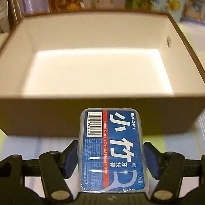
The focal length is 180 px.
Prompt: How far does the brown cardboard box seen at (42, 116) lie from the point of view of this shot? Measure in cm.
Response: Depth: 23.5 cm.

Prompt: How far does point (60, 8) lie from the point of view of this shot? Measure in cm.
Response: Depth: 51.1 cm.

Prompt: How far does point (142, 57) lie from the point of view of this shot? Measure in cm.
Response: Depth: 42.1 cm.

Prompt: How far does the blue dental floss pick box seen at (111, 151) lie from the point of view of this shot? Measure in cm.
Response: Depth: 11.8 cm.

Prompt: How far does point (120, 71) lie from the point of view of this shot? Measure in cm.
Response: Depth: 39.2 cm.

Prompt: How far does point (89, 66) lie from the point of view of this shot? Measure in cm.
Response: Depth: 40.3 cm.

